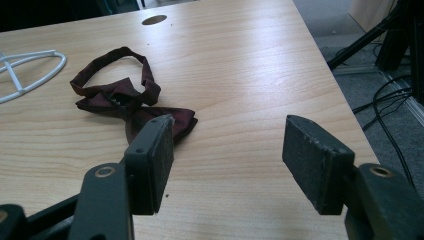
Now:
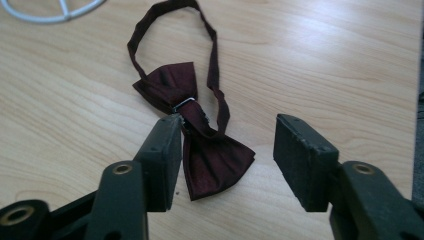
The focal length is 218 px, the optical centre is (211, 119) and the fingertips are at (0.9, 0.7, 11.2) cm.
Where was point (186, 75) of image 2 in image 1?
[124, 86]
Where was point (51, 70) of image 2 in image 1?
[3, 128]
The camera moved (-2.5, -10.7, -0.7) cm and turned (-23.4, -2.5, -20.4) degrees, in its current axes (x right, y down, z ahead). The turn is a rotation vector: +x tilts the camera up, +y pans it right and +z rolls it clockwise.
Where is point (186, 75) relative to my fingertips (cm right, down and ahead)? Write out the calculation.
Match in image 1: (124, 86)
Lens distortion: small
Without the rotation = (124, 86) rotated by (23.4, 2.5, 20.4) degrees = (156, -48)
Parallax in y = -48 - 75 = -123 px
Pixels from centre = -48 - 119 = -167 px
Depth = (focal length * move down - pixels from centre * move ahead) / parallax = (218 * (-10.7) - (-167) * (-0.7)) / (-123) = (-2332.6 - 116.9) / (-123) = -2449.5 / (-123) = 19.9 cm
Right of the camera = (x - centre x) * depth / focal length = (186 - 211) * 19.9 / 218 = -2.3 cm
Down from the camera = (y - centre y) * depth / focal length = (75 - 119) * 19.9 / 218 = -4.0 cm
From the fingertips = (right, down, depth) - fingertips = (-2.3, -4.0, 19.9) - (0.9, 0.7, 11.2) = (-3.2, -4.7, 8.7) cm
Between the fingers? no
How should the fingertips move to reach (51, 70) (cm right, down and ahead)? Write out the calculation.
Match in image 1: (3, 128)
Lens distortion: small
Without the rotation = (3, 128) rotated by (23.4, 2.5, 20.4) degrees = (20, -44)
Parallax in y = -44 - 70 = -114 px
Pixels from centre = -44 - 119 = -163 px
Depth = (focal length * move down - pixels from centre * move ahead) / parallax = (218 * (-10.7) - (-163) * (-0.7)) / (-114) = (-2332.6 - 114.1) / (-114) = -2446.7 / (-114) = 21.5 cm
Right of the camera ~ -16.0 cm
Down from the camera ~ -4.9 cm
From the fingertips = (right, down, depth) - fingertips = (-16.0, -4.9, 21.5) - (0.9, 0.7, 11.2) = (-16.9, -5.6, 10.3) cm
Between the fingers? no
